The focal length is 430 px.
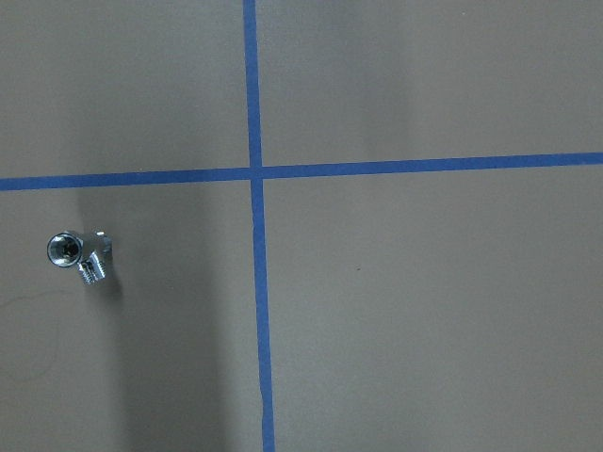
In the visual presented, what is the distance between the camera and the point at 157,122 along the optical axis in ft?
1.163

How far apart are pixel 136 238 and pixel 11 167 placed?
11.5 cm

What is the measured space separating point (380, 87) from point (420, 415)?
0.280m

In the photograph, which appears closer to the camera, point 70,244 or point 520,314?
point 70,244

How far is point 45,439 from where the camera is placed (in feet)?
1.185

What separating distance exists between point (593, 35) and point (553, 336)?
0.259 meters

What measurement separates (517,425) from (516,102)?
27.7cm

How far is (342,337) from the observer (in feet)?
1.203

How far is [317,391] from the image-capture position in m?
0.368

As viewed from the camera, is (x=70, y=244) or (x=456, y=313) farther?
(x=456, y=313)

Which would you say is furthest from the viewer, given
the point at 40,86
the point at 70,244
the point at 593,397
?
the point at 593,397

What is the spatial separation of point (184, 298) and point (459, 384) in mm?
245

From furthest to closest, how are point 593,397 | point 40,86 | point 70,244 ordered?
point 593,397 → point 40,86 → point 70,244

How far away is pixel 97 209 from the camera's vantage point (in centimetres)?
35.6

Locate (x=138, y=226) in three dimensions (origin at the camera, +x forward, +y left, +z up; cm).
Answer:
(35.7, 13.4, -0.2)

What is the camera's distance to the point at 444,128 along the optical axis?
1.191 ft

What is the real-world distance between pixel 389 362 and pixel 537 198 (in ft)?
0.615

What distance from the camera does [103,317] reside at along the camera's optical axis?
1.178 ft

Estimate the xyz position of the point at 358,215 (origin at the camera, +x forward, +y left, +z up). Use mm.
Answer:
(363, -47, 8)

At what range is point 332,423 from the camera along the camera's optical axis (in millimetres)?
369

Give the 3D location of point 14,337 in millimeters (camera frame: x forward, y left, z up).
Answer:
(357, 237, -93)

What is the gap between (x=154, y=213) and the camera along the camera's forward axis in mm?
357

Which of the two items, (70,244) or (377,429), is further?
(377,429)
